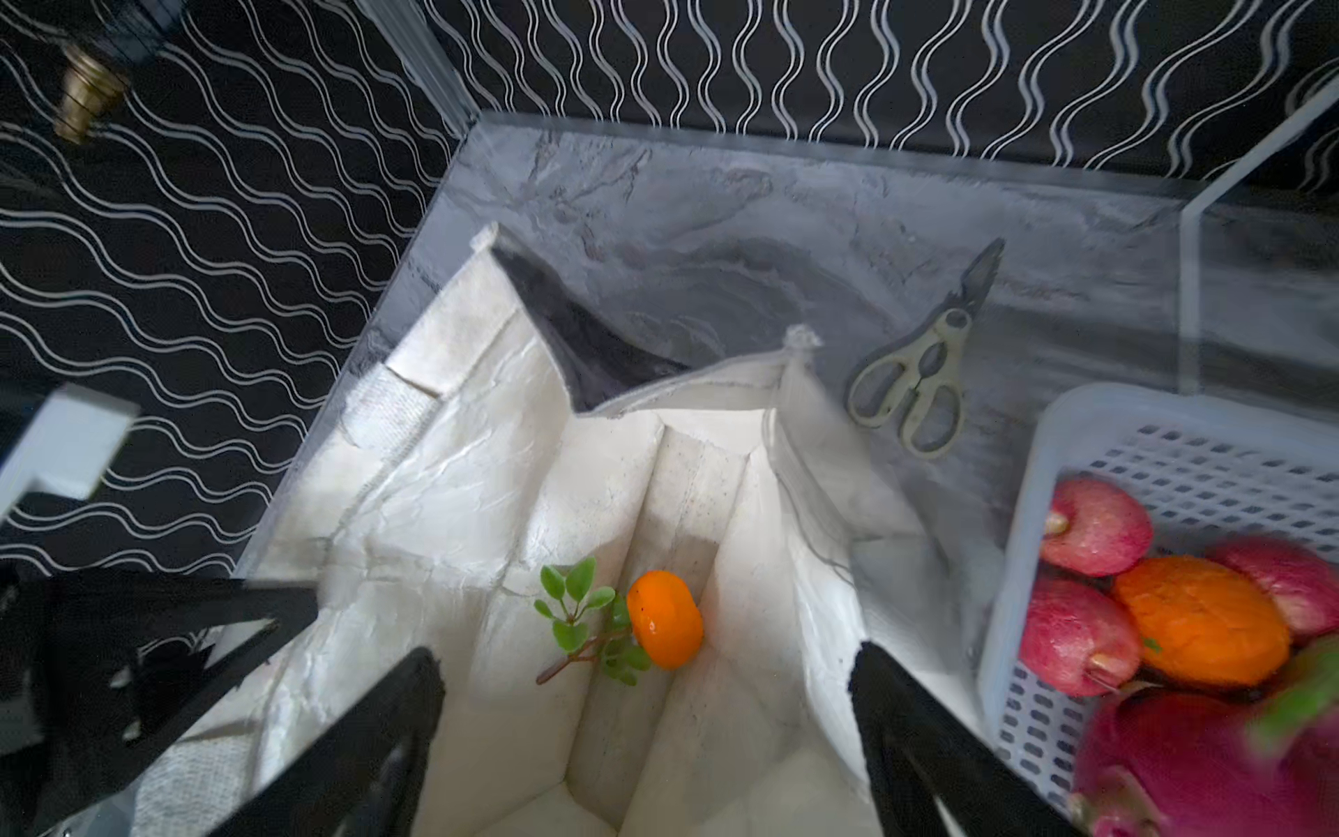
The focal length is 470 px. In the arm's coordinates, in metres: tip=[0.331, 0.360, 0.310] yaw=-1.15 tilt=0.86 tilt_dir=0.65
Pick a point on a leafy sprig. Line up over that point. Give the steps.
Leafy sprig: at (571, 637)
Where the gripper would land: (742, 618)
Error right in the picture ~ -0.119 m
Error up in the picture ~ -0.010 m
Picture right, in the arm's axes = (cos(yaw), sin(yaw)) = (cos(-1.15), sin(-1.15)) = (0.408, -0.913)
Picture up, in the arm's axes = (-sin(yaw), cos(yaw)) = (0.913, 0.408)
Move = error right * picture right + error up * picture up = -0.119 * (0.408, -0.913) + (-0.010) * (0.913, 0.408) = (-0.058, 0.105) m
Goal = tip + move = (0.331, 0.360) + (-0.058, 0.105) = (0.273, 0.465) m
Length of the move = sqrt((-0.058)**2 + 0.105**2) = 0.120 m
Lined up before the move (within 0.02 m)? 0.120 >= 0.02, so no
